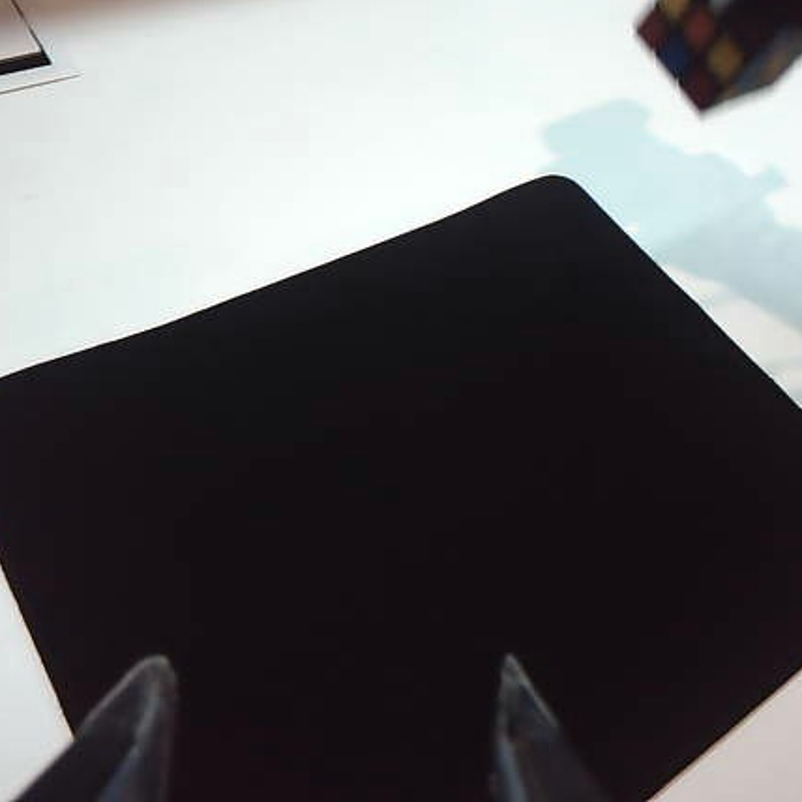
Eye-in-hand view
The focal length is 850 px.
Operator: To reach the cube, how far do I go left or right, up or down, forward or back? In mm, please.
Robot: Right 140 mm, up 9 mm, forward 331 mm
